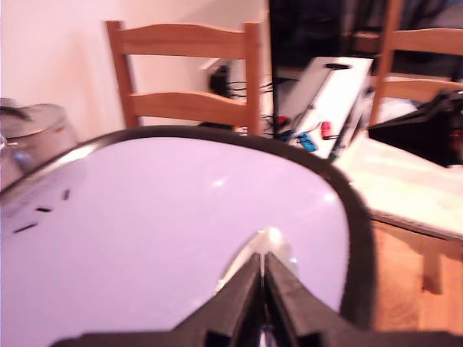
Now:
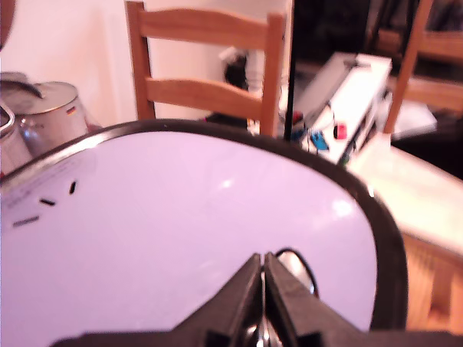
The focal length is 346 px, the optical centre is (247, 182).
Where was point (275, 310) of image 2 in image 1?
on the gripper
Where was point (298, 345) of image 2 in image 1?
on the gripper
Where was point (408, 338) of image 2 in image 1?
on the gripper
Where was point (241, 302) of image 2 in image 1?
on the gripper
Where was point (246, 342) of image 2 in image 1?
on the gripper
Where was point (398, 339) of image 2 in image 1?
on the gripper
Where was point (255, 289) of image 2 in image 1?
on the gripper
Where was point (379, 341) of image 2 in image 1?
on the gripper
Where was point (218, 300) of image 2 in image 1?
on the gripper
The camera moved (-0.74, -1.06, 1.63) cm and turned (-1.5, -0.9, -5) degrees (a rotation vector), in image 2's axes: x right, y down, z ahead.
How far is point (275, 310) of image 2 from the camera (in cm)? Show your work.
Match in image 1: it moves with the camera, so can't triangulate
Estimated depth ≈ 10.0 cm
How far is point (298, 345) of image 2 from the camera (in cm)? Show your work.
Match in image 1: it moves with the camera, so can't triangulate
Estimated depth ≈ 7.3 cm
